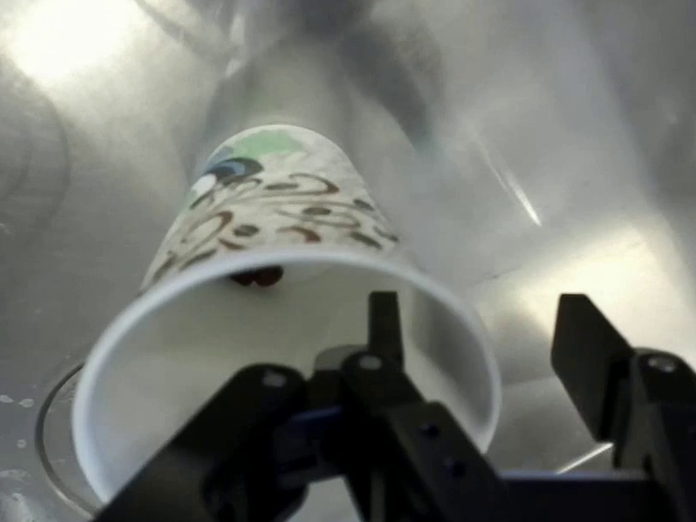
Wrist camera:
Estimate how far from the lens pixel x=263, y=253 is. Give it in cm.
roughly 11 centimeters
please estimate depth for pixel x=61, y=24
Give it in cm.
roughly 19 centimeters
Depth reading at pixel x=156, y=386? Give it in cm.
roughly 16 centimeters
As seen in the photo, which lies farther from the camera: pixel x=608, y=333 or pixel x=535, y=355?
pixel x=535, y=355
Compute the norm of the vector from pixel x=608, y=333 to pixel x=263, y=253. Give it in cm.
roughly 8 centimeters
How far is pixel x=427, y=464 from where the picture was taken? Give it in cm.
roughly 9 centimeters
distance camera pixel x=597, y=357
Give it in cm.
roughly 14 centimeters
